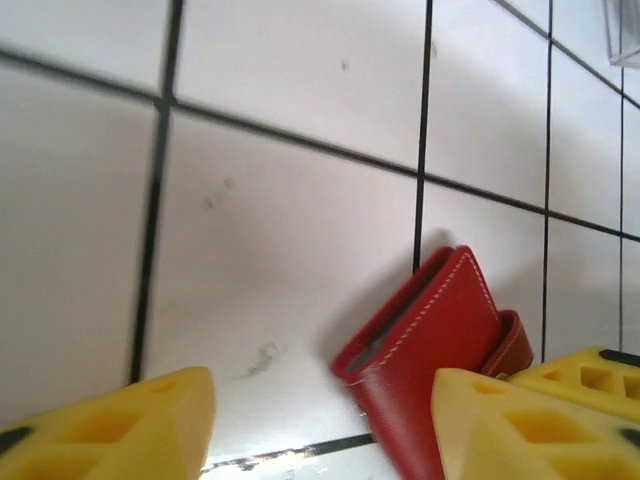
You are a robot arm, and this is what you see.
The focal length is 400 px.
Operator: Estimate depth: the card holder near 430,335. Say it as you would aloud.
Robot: Fourteen centimetres
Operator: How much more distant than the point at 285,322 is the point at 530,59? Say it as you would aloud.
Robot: Nine centimetres
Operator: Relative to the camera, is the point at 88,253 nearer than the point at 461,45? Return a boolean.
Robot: True
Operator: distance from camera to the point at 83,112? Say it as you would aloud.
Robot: Ten centimetres
